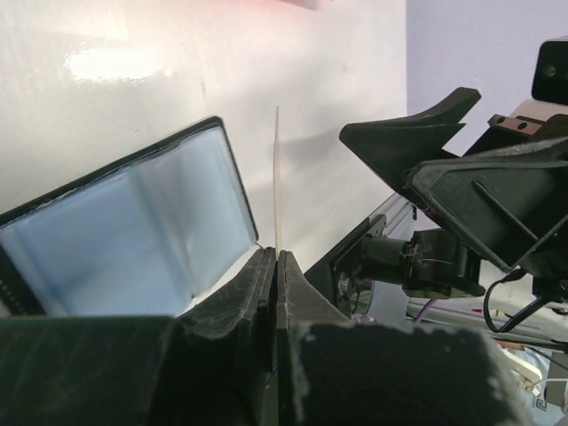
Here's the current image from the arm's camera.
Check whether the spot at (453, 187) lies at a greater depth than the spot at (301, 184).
no
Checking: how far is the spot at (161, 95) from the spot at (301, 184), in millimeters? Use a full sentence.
The distance separating the spot at (161, 95) and the spot at (301, 184) is roughly 173 millimetres.
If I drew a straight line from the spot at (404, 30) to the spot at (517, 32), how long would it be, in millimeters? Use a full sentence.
The actual distance between the spot at (404, 30) and the spot at (517, 32) is close to 178 millimetres.
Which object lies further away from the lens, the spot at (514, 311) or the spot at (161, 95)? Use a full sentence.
Seen from the camera, of the spot at (514, 311) and the spot at (161, 95) the further one is the spot at (514, 311).
